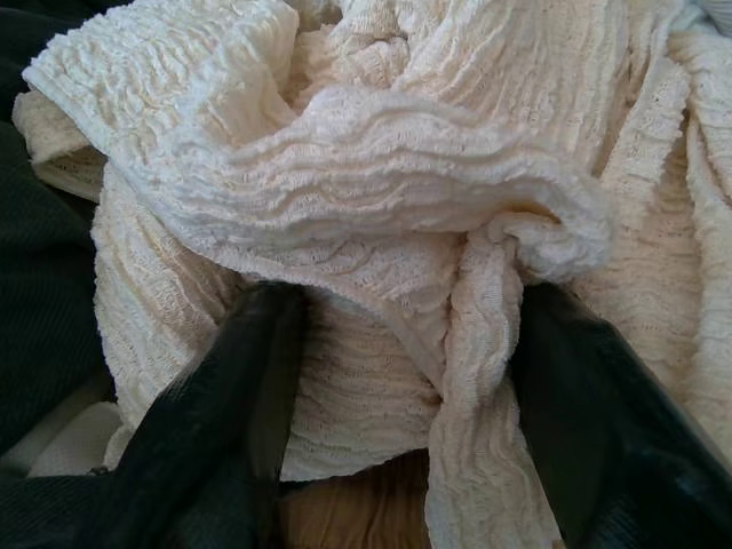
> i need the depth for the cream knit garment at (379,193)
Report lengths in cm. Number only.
6.6
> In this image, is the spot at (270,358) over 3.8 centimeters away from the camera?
yes
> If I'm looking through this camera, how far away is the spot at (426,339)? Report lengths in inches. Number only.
3.2
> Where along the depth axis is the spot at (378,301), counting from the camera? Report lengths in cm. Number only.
7.6
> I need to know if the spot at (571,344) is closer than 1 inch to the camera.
no
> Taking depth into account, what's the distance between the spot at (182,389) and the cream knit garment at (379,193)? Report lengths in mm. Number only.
38
